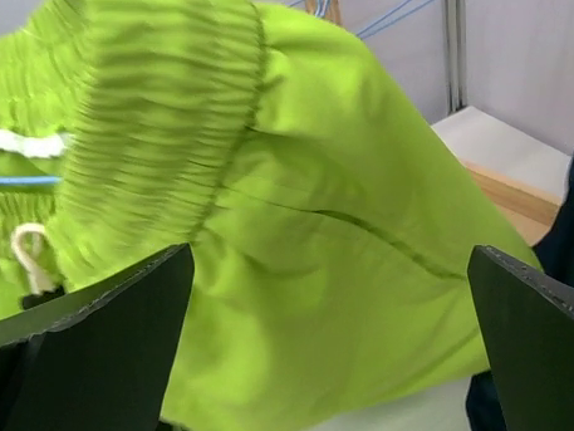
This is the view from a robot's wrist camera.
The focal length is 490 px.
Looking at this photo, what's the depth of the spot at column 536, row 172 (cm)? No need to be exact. Roughly 79 centimeters.
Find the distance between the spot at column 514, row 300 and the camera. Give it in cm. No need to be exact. Maybe 12 centimeters.
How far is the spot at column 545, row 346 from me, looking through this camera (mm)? Around 100 millimeters.
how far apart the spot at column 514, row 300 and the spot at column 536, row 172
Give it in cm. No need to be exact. About 77 centimeters.
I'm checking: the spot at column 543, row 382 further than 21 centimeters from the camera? No
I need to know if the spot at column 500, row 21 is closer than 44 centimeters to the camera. No
